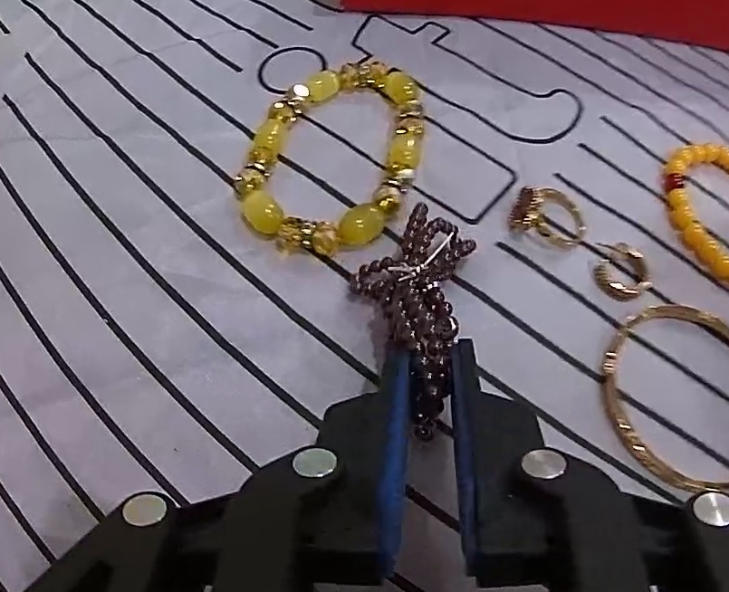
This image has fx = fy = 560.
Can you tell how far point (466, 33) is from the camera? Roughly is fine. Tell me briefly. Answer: Point (466, 33) sits 0.21 m from the camera.
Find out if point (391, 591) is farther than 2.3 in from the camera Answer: yep
